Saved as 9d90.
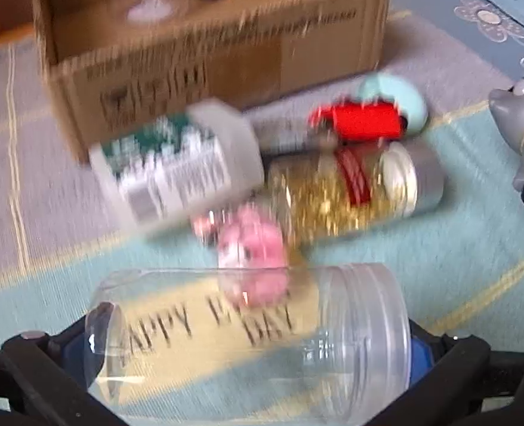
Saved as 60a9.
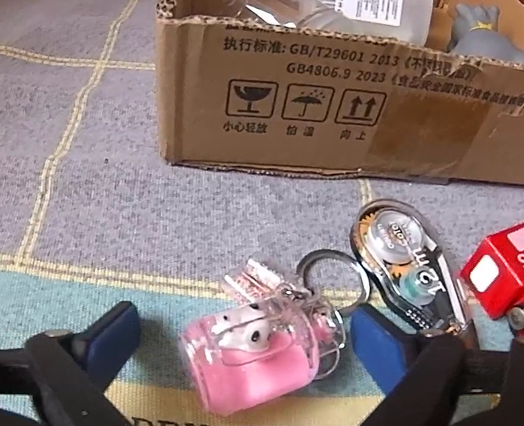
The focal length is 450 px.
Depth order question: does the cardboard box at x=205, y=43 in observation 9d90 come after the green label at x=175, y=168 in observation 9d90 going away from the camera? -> yes
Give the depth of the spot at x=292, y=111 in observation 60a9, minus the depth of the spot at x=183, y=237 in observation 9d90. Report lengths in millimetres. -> -62 mm
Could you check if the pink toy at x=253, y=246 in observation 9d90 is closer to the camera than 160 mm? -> no
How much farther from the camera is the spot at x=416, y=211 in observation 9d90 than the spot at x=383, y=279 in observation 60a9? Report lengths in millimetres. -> 61 mm
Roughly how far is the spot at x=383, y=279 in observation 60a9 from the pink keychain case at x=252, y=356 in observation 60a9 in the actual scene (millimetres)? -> 74 mm
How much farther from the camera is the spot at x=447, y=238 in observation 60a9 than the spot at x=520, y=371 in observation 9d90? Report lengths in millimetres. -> 123 mm
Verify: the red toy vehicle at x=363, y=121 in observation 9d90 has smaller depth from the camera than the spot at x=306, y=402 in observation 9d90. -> no
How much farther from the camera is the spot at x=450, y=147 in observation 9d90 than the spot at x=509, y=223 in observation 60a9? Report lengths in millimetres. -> 77 mm
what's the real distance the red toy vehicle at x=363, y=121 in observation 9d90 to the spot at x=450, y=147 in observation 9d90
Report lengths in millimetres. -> 94 mm
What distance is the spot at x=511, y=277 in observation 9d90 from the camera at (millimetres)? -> 234 mm
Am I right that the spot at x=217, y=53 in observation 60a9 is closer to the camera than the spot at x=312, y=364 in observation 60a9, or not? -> no
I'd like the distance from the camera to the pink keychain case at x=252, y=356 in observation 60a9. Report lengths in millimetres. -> 136 mm
